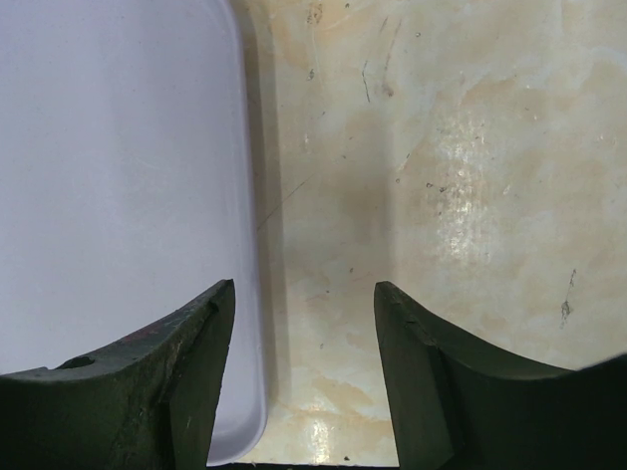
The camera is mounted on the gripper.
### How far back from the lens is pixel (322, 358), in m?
~0.182 meters

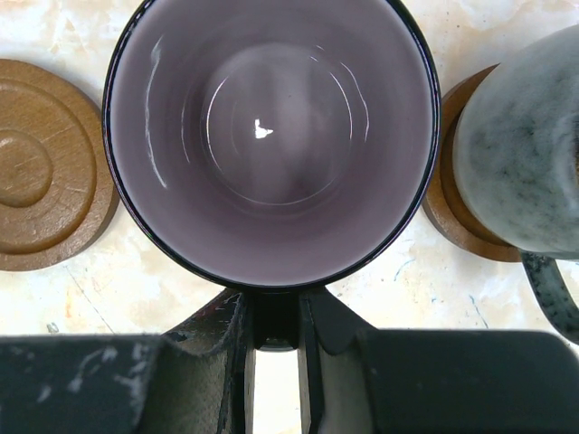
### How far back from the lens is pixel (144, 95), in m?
~0.099 meters

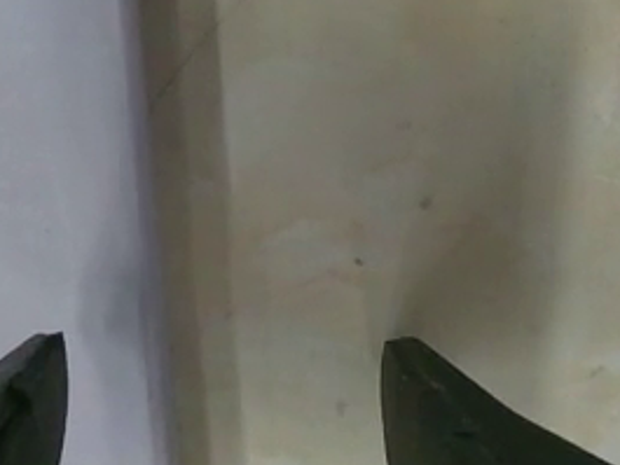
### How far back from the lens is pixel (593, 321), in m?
~0.144 meters

